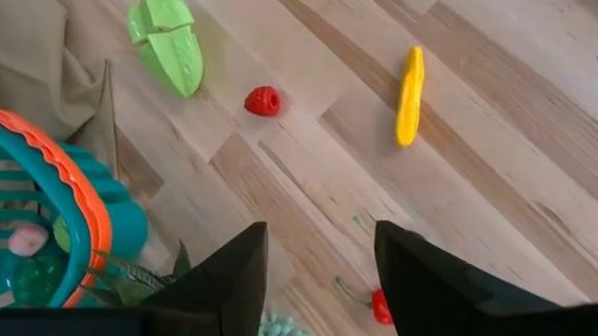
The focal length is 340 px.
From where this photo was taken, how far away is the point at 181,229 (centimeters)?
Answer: approx. 29.9 centimeters
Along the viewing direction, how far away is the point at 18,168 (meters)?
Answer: approx. 0.301 meters
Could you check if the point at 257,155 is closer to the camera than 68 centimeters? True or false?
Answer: true
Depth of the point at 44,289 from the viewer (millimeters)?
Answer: approx. 305 millimeters
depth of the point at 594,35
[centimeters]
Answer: approx. 20.5 centimeters
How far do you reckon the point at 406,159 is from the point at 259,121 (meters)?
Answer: approx. 0.115 meters
